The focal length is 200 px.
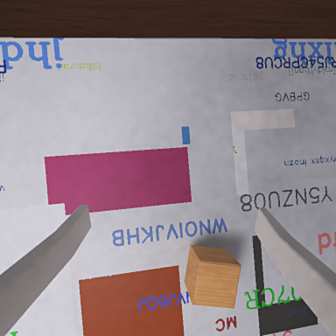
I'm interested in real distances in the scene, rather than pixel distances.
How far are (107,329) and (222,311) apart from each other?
4.07 inches

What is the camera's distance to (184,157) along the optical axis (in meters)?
0.182

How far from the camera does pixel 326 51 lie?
0.652ft

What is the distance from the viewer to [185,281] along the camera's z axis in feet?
0.574

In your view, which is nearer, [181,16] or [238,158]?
[238,158]

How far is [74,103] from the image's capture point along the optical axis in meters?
0.170

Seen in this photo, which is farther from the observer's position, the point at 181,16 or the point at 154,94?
the point at 181,16

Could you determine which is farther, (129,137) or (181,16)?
(181,16)

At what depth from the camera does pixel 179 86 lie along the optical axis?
18.1cm

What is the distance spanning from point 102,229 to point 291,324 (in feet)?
0.669

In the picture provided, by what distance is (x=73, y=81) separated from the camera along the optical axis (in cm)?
17.0

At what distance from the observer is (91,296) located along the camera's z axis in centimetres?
17.2

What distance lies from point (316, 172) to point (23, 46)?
28.7 centimetres

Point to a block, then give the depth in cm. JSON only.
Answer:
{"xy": [212, 276], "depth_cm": 15.0}

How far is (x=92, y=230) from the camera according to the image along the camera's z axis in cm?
17.2

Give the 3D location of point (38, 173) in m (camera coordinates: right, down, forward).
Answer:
(-0.106, 0.004, 0.167)

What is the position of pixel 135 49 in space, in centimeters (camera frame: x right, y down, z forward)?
(-2.9, -10.4, 17.6)

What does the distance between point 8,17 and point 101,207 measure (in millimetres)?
1381
